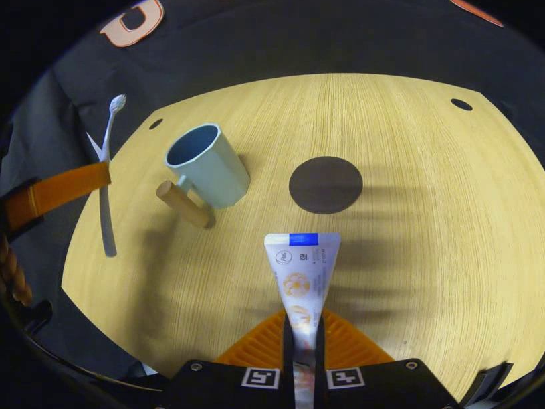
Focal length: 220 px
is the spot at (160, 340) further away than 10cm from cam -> Yes
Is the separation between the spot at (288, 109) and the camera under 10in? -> No
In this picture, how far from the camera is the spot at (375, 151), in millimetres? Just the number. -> 249
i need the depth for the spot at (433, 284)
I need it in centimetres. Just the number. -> 14.0
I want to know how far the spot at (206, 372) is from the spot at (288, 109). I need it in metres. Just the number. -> 0.423
